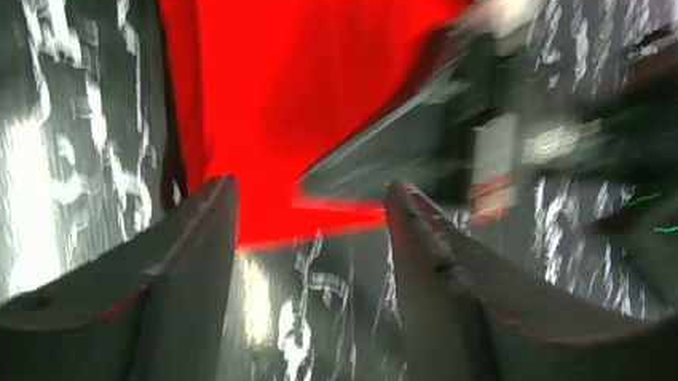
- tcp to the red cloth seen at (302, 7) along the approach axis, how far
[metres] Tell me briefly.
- 0.219 m more.
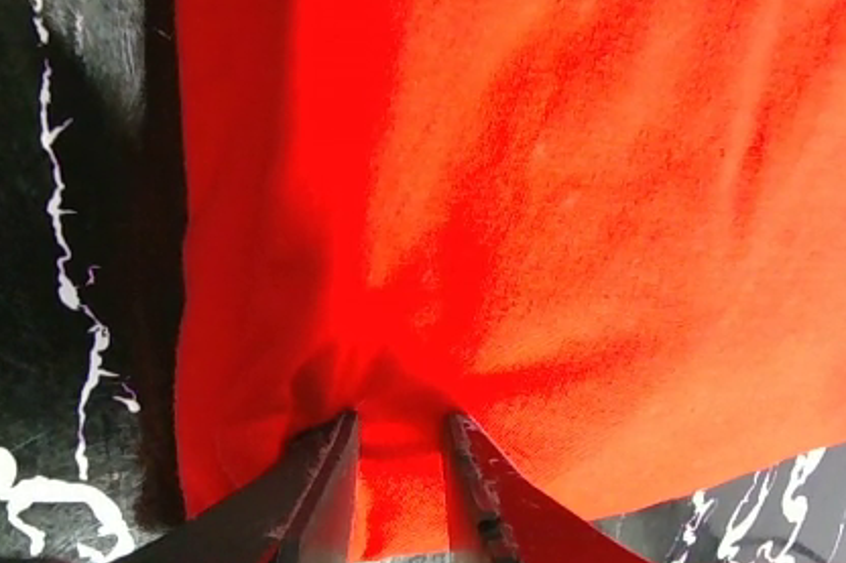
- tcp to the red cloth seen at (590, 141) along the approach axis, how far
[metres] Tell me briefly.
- 0.052 m more.
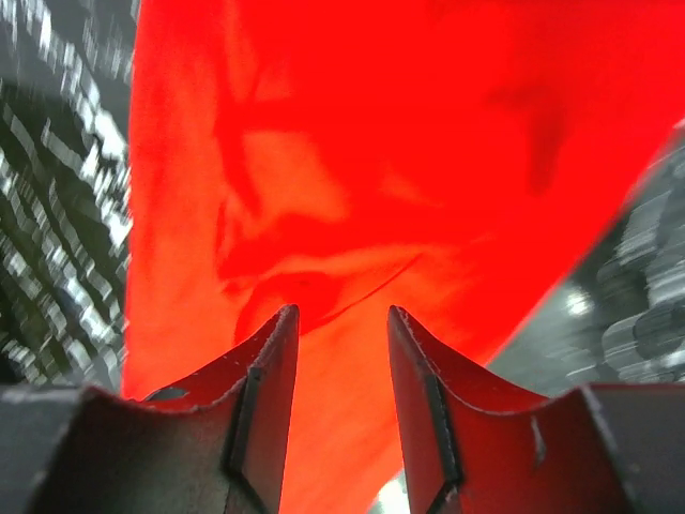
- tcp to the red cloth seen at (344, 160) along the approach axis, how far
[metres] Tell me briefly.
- 0.099 m more.
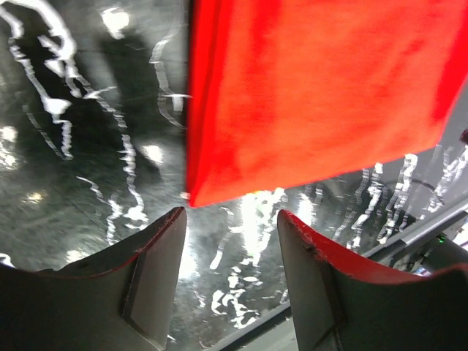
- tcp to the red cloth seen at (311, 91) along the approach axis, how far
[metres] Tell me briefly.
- 0.069 m more.
